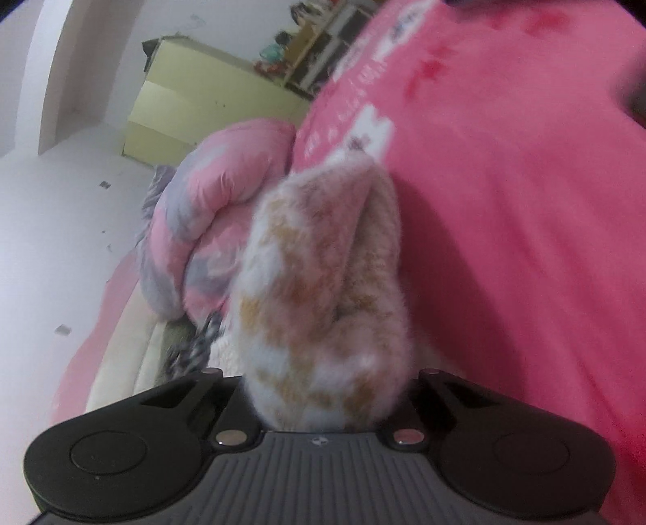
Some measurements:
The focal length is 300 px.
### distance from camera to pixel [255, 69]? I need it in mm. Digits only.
1900

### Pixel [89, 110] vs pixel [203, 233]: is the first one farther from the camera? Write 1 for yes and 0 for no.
1

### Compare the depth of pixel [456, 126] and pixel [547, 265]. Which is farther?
pixel [456, 126]

